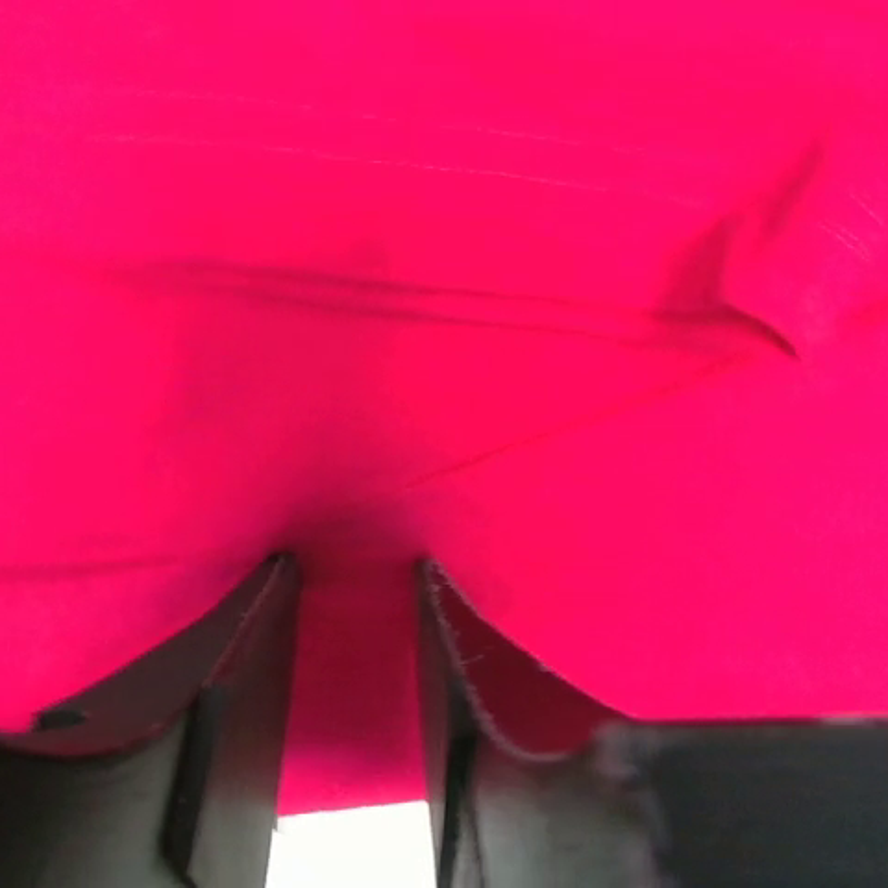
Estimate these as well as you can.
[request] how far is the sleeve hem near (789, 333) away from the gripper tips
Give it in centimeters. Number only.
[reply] 9.5
